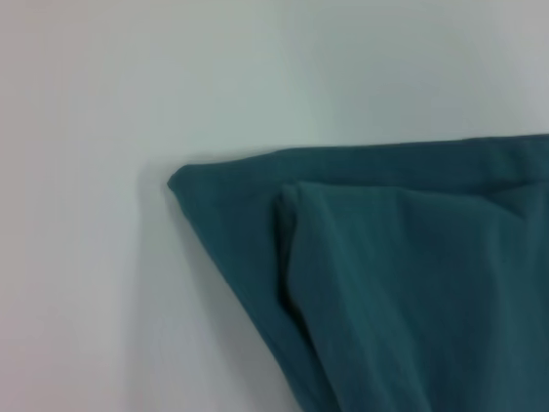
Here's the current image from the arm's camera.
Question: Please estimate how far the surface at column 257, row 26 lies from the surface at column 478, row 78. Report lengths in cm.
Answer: 12.3

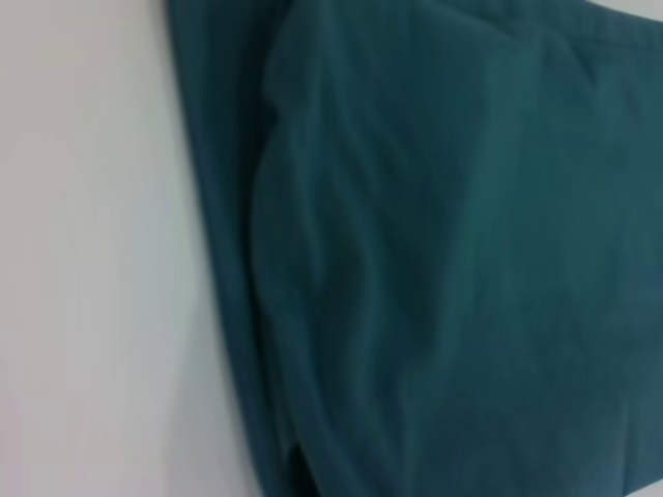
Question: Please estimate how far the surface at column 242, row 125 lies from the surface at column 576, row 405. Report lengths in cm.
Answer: 17.6

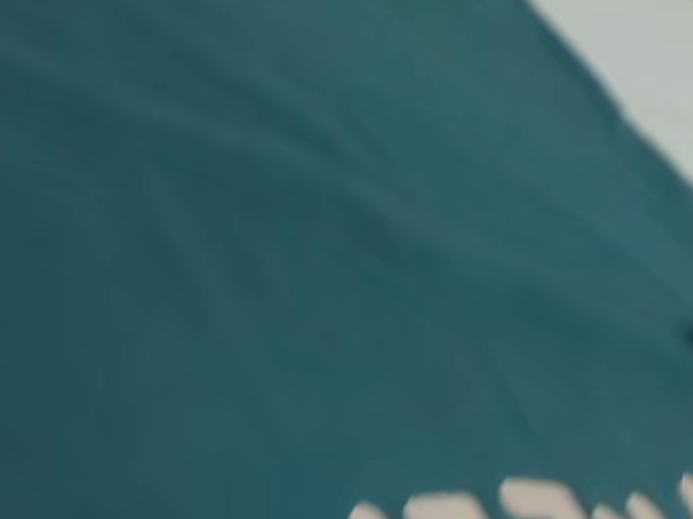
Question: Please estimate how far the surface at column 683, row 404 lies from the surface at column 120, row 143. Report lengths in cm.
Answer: 22.6

